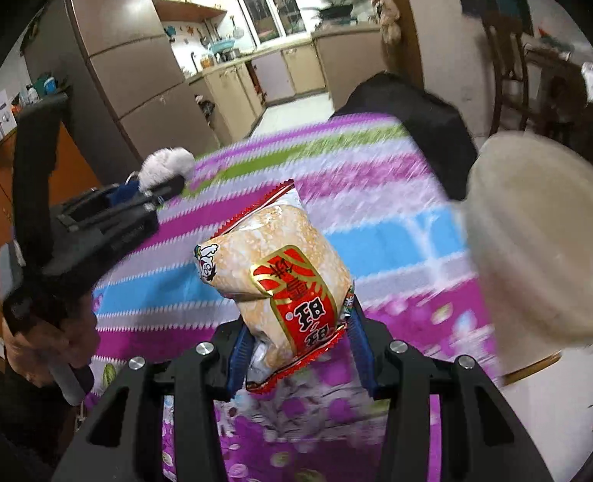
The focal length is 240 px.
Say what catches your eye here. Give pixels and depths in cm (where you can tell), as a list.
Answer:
- snack packet (278, 277): 9.1 cm
- cream tub (539, 242)

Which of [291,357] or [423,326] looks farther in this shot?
[423,326]

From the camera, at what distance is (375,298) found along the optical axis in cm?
17.9

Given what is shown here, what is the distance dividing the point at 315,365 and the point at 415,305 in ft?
0.293

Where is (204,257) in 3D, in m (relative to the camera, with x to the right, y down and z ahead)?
(-0.038, 0.007, 0.093)

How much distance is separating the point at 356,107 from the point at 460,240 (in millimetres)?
1180

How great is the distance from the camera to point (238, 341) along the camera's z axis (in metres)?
0.084

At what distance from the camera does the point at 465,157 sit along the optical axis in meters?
0.848

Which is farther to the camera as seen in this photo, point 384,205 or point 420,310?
point 384,205

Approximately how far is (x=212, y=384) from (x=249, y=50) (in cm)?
350.6

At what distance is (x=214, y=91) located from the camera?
1.425 m

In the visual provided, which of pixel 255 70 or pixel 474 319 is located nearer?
pixel 474 319

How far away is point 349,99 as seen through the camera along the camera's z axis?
3.981 feet

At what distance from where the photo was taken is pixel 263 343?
9.3cm

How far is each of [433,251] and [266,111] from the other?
9.799ft

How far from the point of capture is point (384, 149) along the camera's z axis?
31.9 cm

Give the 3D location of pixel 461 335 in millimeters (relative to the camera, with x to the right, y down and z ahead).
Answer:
(123, 70, 134)

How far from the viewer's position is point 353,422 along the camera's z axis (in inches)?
4.72
